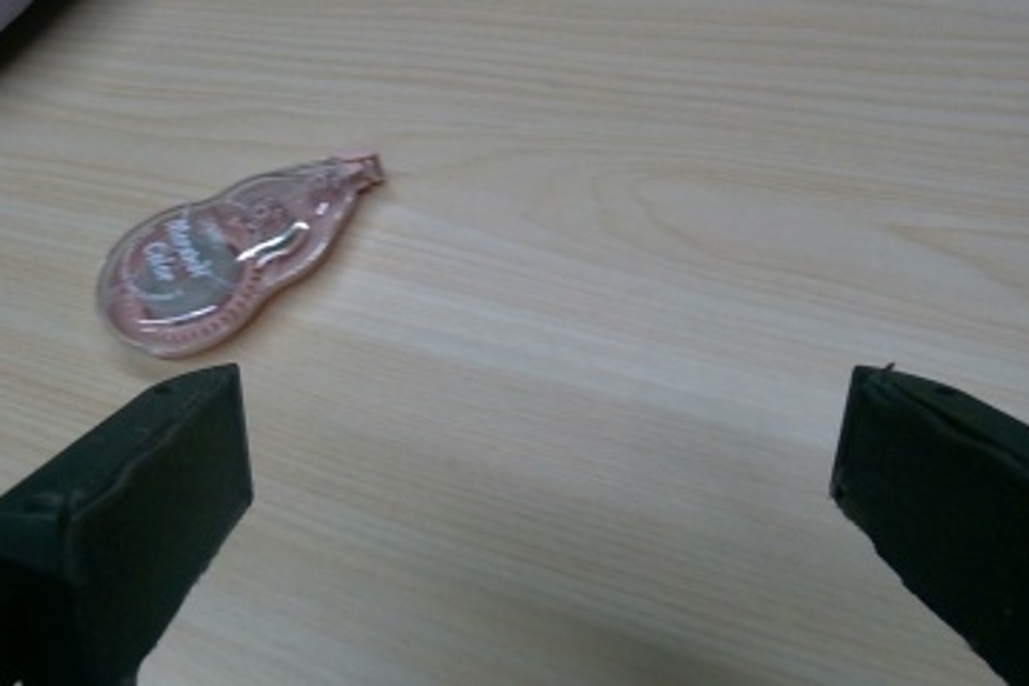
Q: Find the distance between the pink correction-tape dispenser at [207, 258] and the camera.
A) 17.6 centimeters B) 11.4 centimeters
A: A
